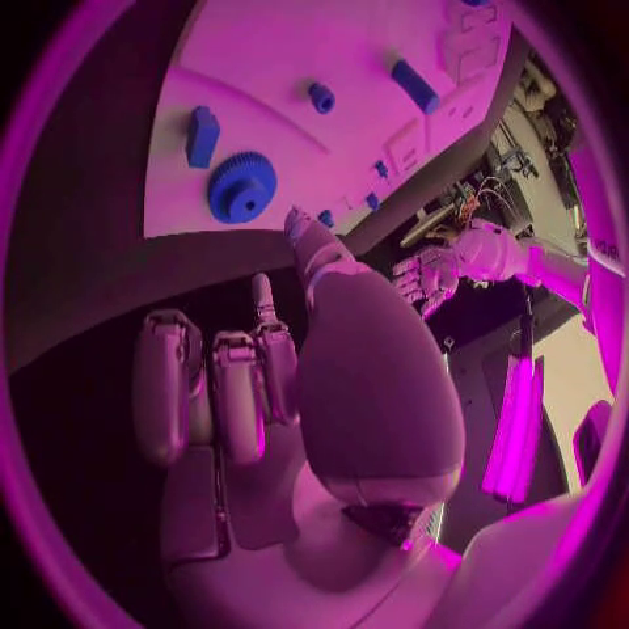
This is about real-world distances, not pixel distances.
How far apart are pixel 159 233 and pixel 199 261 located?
0.081m

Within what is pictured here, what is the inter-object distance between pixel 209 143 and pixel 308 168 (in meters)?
0.117

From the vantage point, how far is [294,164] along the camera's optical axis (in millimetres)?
147

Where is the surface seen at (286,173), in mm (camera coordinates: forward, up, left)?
(153, 111, 23)

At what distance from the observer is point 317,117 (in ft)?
0.326

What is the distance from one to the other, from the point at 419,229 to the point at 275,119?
175.6 centimetres

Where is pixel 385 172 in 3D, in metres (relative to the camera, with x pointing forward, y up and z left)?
(0.206, 0.161, -0.108)

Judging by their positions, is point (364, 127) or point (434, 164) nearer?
point (364, 127)

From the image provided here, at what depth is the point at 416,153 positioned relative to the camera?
0.204 meters

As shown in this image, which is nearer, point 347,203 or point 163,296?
point 163,296

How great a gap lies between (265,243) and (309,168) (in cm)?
12.4

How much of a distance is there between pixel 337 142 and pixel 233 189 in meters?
0.103

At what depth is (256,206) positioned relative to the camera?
5.46 inches

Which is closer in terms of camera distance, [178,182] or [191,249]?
[178,182]

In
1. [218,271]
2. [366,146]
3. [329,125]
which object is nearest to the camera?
[329,125]

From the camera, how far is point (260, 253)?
28.0cm

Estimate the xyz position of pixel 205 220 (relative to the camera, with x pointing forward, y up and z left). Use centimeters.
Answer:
(14.4, 7.2, 10.1)

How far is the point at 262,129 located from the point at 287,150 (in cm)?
3.3

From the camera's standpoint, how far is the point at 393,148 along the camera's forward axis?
0.174m

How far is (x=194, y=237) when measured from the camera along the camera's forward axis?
0.508 feet

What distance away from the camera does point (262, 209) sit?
148 mm

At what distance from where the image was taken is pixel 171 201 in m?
0.101

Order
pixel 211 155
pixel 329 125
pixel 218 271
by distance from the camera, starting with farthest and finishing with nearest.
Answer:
pixel 218 271
pixel 329 125
pixel 211 155
